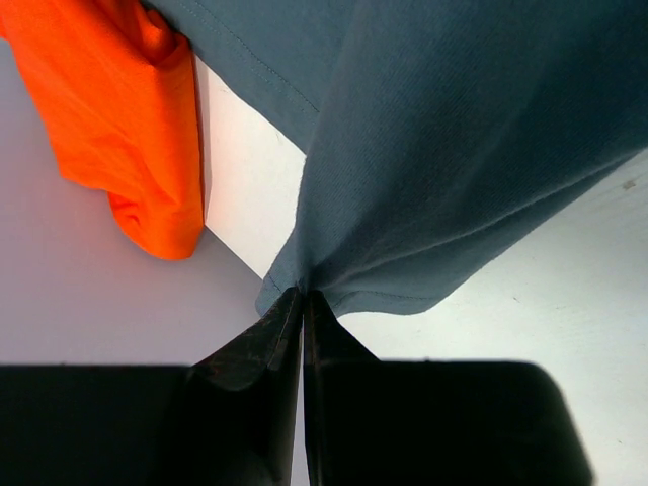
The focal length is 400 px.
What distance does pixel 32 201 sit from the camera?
0.39 m

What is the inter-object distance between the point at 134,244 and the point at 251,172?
219 millimetres

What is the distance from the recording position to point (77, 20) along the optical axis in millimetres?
197

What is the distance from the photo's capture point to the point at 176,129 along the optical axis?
0.23 m

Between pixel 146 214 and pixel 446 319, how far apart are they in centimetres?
25.3

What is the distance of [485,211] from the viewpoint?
0.15 m

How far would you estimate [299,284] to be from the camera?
16.1 cm

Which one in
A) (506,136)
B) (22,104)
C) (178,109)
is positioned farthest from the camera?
(22,104)

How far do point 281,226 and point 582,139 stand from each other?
0.631 ft

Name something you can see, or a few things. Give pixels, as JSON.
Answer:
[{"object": "slate blue-grey t-shirt", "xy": [455, 153]}]

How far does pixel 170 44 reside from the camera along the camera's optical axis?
7.58 inches

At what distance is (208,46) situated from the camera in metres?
0.19

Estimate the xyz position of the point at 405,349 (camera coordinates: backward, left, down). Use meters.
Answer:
(-0.285, -0.061, 0.072)

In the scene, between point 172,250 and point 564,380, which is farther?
point 172,250

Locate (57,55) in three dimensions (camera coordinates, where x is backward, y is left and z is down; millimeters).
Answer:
(-252, 170, -125)

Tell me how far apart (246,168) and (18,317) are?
27.2 centimetres

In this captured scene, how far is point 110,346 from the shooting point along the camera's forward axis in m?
0.37

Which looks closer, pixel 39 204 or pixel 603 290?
pixel 603 290
